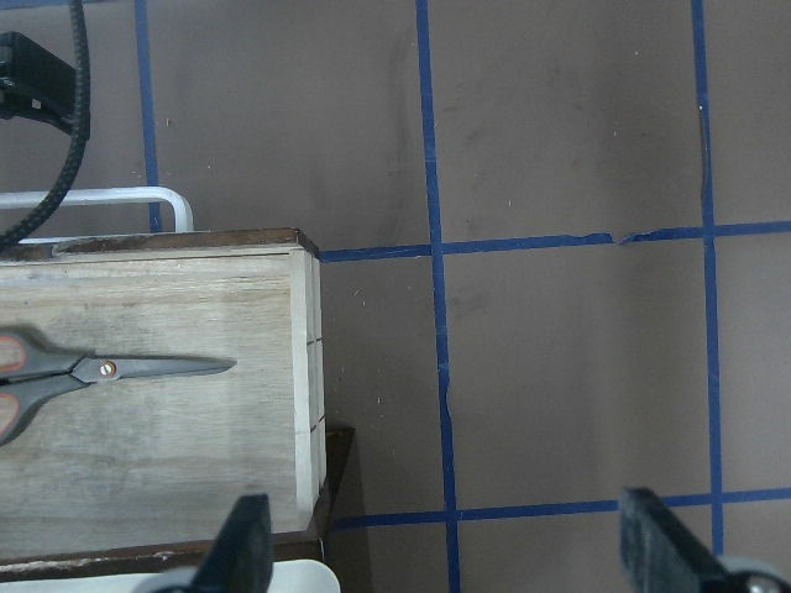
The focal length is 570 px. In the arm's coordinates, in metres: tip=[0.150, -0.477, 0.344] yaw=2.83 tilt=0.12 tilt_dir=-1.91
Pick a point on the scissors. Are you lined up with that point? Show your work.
Scissors: pixel (37, 373)
Going straight down, the gripper lands at: (414, 370)
Offset right in the image ≈ -0.253 m
Offset up in the image ≈ 0.017 m
Image right, in the arm's axes = (cos(yaw), sin(yaw)) = (cos(2.83), sin(2.83)) = (-0.952, 0.307)
Image up, in the arm's axes = (-sin(yaw), cos(yaw)) = (-0.307, -0.952)
Move = offset right × image right + offset up × image up = -0.253 × (-0.952, 0.307) + 0.017 × (-0.307, -0.952) = (0.236, -0.094) m
Target = tip + move = (0.150, -0.477) + (0.236, -0.094) = (0.386, -0.571) m
Distance to move = √(0.236² + (-0.094)²) = 0.254 m
Lined up (within 0.02 m)? 0.254 ≥ 0.02, so no
